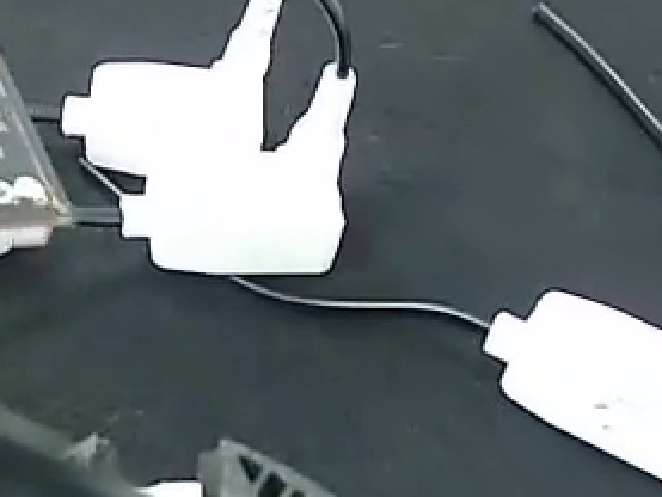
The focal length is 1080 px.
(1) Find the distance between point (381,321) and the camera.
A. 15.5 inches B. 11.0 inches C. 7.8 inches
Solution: B.
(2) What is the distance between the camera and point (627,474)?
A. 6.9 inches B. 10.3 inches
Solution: B.
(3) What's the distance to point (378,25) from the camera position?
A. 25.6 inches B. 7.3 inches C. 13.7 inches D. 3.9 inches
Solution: C.
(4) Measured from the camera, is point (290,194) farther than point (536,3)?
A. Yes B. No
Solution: B.
